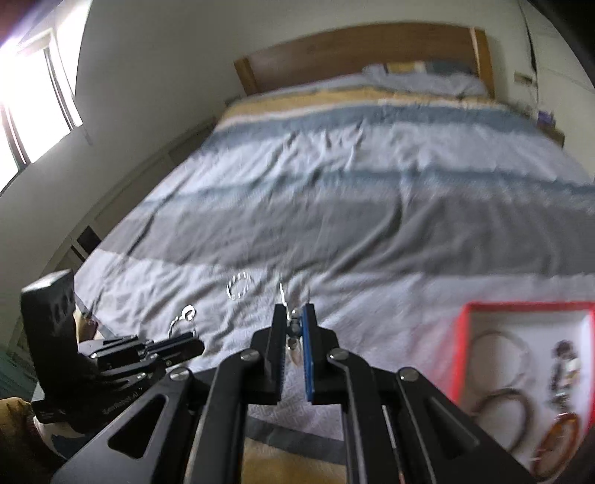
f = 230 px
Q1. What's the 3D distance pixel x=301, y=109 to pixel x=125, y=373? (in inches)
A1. The distance from pixel x=301, y=109 to pixel x=125, y=373 is 47.9 in.

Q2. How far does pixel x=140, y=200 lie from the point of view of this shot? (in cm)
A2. From the viewpoint of this photo, pixel x=140, y=200 is 127.7 cm away.

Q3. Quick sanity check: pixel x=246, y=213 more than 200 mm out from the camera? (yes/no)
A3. yes

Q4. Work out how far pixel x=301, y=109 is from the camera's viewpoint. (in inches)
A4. Seen from the camera, pixel x=301, y=109 lies at a depth of 39.7 in.

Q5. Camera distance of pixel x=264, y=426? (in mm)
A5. From the viewpoint of this photo, pixel x=264, y=426 is 166 mm away.

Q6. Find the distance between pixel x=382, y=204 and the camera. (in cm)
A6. The z-distance from the camera to pixel x=382, y=204 is 33.6 cm.

